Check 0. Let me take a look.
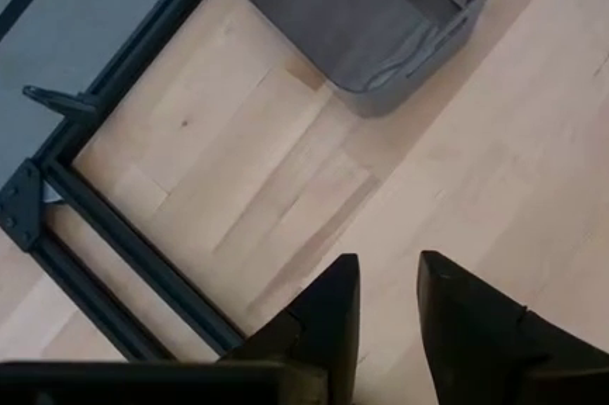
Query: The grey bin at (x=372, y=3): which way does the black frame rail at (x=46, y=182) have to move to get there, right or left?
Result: Right.
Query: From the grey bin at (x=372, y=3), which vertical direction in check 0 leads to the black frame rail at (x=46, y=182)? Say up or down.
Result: Down.
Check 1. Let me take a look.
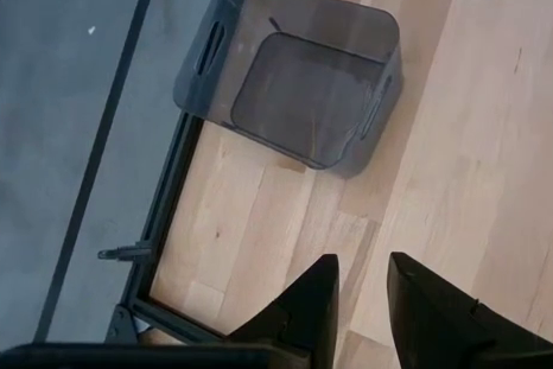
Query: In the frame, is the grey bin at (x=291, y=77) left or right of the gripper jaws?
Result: Left.
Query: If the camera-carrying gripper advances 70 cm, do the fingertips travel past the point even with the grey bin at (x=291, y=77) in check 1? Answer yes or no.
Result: Yes.
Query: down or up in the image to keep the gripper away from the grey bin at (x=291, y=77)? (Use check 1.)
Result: Down.
